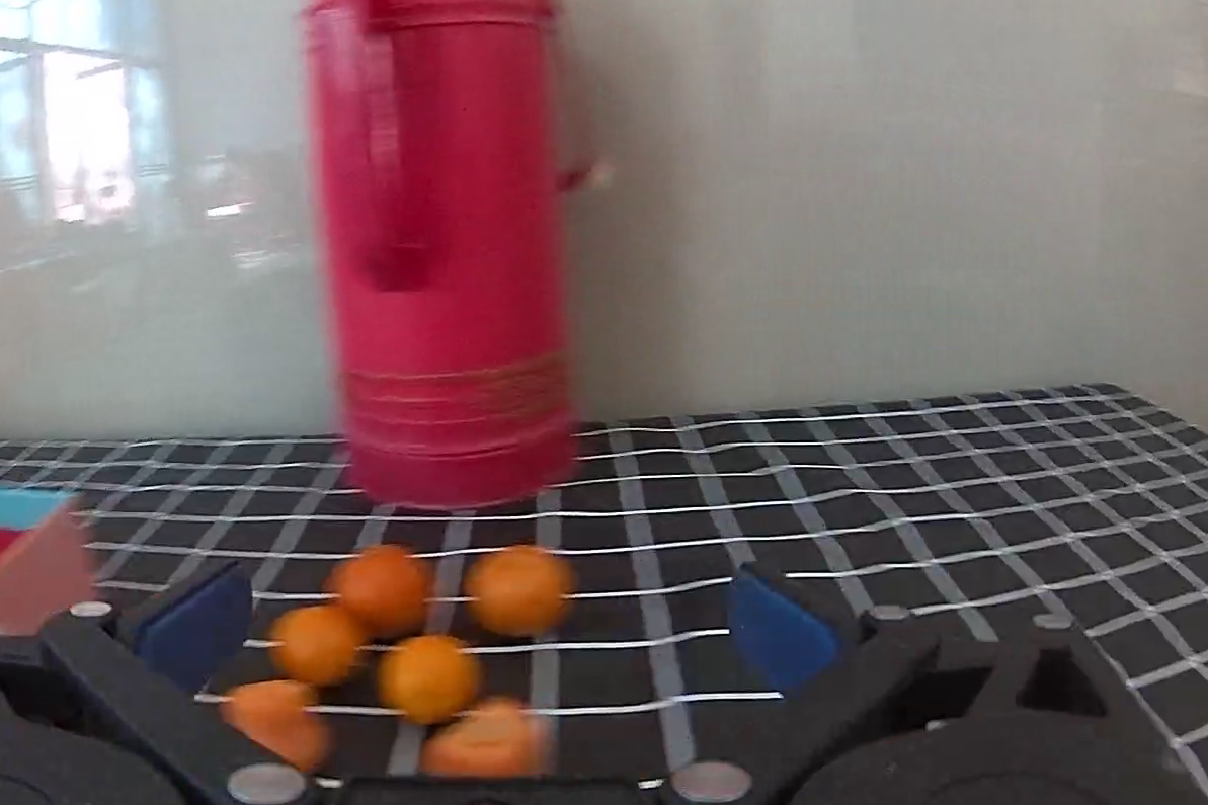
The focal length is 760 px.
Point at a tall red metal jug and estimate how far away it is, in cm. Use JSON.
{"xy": [428, 24], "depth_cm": 33.3}
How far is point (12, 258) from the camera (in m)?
0.537
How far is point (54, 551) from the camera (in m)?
0.288
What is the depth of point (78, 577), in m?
0.305
